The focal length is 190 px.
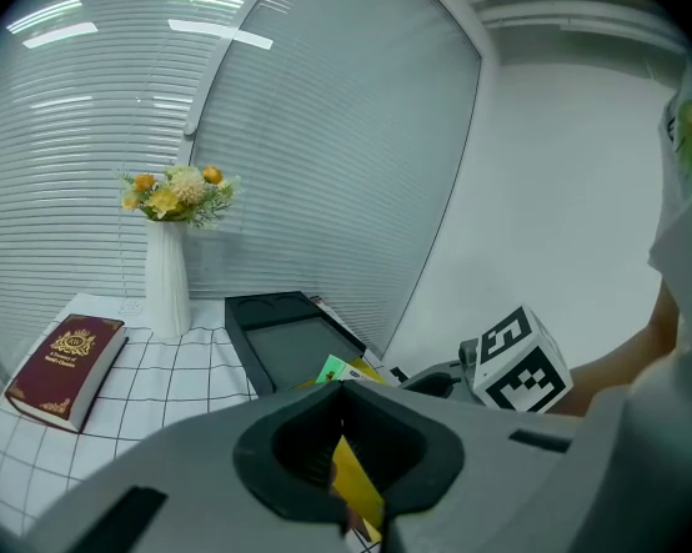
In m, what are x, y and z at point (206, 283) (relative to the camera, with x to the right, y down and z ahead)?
(-0.411, 0.017, 0.478)

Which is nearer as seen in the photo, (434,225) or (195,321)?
(195,321)

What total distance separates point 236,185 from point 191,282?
1.095 ft

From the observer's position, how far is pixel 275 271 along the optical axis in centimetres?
59.2

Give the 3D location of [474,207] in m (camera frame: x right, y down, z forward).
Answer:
(0.651, -0.357, 0.844)

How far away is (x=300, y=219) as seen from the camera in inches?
22.48

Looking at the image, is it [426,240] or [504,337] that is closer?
[504,337]

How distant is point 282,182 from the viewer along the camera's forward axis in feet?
1.64

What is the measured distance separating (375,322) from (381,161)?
0.77 metres

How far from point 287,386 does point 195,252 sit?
1.467ft

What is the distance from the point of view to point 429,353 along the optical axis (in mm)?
994

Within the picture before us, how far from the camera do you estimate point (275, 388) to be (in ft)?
0.71

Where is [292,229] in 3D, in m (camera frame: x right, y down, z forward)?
(-0.165, -0.150, 0.570)

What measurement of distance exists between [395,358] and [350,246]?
849mm

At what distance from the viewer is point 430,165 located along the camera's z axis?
772 millimetres

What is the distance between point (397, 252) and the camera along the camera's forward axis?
0.88m

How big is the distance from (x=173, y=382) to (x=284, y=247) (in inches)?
18.11

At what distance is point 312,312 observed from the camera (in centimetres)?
43.0

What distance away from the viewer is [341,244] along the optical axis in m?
0.69

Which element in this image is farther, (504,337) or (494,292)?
(494,292)

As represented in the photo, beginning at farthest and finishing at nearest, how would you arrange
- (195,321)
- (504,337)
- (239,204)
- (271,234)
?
(271,234)
(239,204)
(195,321)
(504,337)

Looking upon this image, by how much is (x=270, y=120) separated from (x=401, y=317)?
3.730 ft

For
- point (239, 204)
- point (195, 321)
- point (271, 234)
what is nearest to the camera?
point (195, 321)
